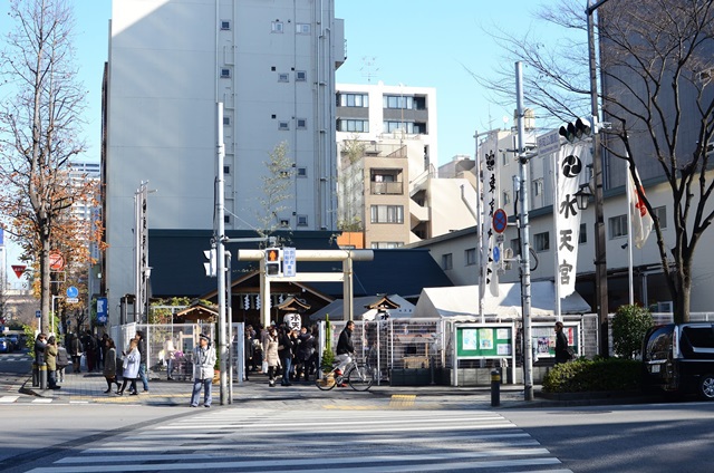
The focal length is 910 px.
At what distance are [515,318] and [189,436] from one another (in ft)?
49.8

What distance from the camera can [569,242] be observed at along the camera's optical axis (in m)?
26.8

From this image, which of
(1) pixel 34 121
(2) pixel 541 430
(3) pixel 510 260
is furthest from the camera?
(1) pixel 34 121

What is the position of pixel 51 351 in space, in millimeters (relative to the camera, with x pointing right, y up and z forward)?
(-9561, -3618, 28516)

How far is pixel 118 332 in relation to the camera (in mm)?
37688

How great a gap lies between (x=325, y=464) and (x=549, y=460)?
2.86 meters

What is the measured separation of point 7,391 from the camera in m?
29.5

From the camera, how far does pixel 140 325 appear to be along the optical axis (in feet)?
106

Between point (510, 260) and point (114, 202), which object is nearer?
point (510, 260)

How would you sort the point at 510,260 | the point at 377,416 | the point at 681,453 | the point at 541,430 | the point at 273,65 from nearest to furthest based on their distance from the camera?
the point at 681,453, the point at 541,430, the point at 377,416, the point at 510,260, the point at 273,65

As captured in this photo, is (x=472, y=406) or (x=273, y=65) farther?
(x=273, y=65)

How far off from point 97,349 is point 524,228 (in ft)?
83.8

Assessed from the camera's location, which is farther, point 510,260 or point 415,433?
point 510,260

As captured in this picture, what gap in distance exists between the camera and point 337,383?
85.7ft

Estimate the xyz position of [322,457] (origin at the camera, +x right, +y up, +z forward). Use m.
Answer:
(-0.46, -2.97, 12.19)

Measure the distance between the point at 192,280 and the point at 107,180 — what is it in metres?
10.3

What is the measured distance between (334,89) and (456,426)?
44.1 meters

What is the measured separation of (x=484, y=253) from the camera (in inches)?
1077

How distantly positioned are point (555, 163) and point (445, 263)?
27662mm

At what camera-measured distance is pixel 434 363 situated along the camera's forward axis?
27328 mm

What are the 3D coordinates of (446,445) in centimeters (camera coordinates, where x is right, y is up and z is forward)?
(130, -303, 1320)

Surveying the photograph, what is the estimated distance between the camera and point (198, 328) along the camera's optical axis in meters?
30.8

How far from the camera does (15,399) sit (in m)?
25.7
